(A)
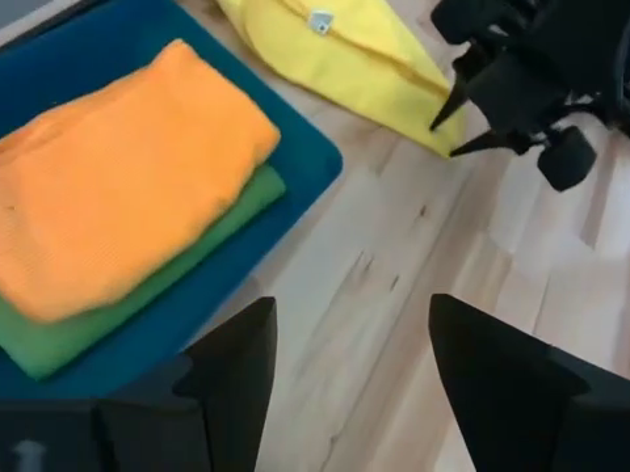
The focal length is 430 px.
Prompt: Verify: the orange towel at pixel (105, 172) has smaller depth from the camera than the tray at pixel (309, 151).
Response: yes

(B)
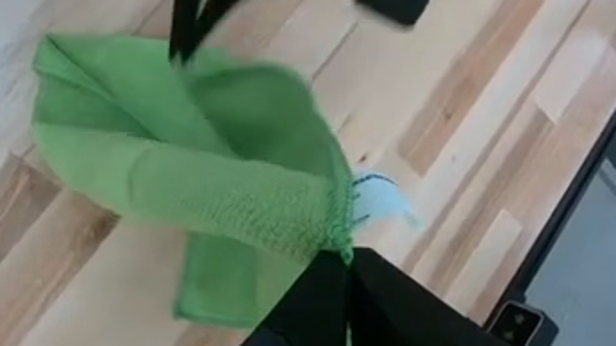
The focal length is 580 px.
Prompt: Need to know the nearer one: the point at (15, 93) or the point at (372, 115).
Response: the point at (15, 93)

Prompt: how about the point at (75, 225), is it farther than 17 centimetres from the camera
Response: yes

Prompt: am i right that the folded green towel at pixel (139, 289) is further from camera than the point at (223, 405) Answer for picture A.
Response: yes

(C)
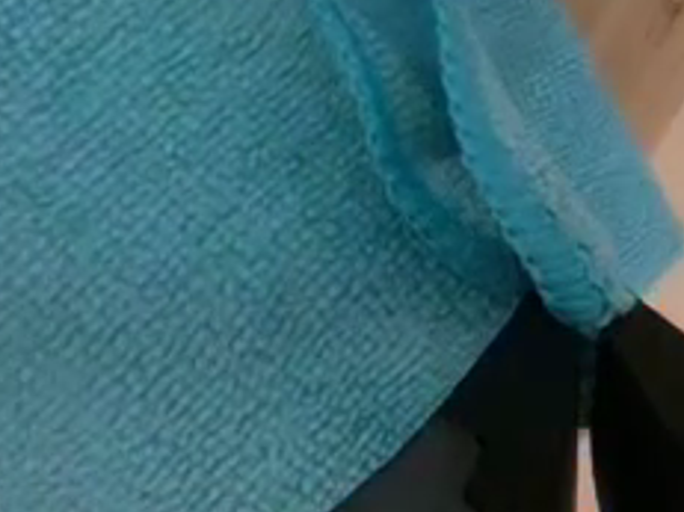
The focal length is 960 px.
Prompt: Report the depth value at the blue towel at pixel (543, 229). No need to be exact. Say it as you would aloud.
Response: eleven centimetres

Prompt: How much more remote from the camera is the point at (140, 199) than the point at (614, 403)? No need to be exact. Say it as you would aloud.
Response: three centimetres

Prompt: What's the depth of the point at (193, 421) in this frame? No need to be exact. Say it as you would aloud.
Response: twelve centimetres

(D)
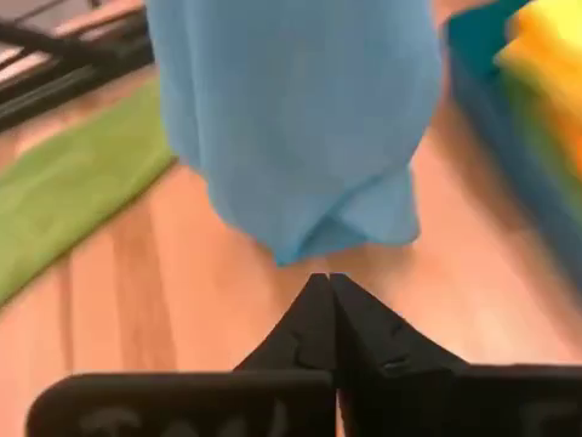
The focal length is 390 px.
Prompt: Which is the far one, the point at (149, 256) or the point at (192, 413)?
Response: the point at (149, 256)

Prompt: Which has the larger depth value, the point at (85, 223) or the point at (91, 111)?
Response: the point at (91, 111)

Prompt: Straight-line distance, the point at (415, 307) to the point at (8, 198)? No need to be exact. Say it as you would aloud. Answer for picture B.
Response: thirty-six centimetres

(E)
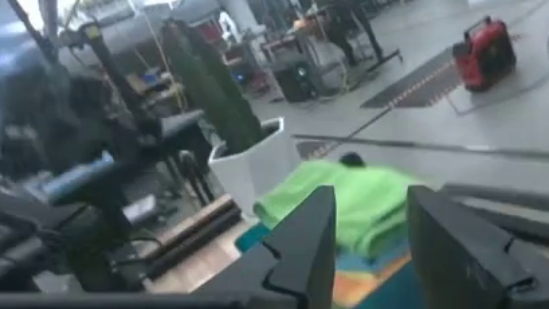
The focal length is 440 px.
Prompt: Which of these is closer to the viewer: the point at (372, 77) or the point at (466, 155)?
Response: the point at (466, 155)

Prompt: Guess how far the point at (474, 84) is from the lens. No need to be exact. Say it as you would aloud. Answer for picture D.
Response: thirty centimetres

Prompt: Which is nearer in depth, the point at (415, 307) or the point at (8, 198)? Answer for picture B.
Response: the point at (415, 307)

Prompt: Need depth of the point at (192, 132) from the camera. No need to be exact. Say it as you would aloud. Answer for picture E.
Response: one hundred twenty-six centimetres

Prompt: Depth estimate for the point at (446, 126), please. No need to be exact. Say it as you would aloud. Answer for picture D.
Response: thirty-five centimetres

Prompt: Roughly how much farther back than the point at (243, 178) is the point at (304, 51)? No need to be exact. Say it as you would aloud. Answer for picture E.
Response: four hundred twenty-nine centimetres

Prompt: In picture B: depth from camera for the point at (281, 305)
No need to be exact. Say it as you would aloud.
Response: eight centimetres

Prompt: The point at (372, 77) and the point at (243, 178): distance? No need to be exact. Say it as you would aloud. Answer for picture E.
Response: four hundred thirty-six centimetres

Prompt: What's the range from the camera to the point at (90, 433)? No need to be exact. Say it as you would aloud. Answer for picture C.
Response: twelve centimetres

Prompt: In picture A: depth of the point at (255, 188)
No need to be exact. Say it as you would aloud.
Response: thirty-one centimetres

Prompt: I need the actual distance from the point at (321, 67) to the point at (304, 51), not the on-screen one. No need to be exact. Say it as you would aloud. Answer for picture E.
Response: twenty-seven centimetres

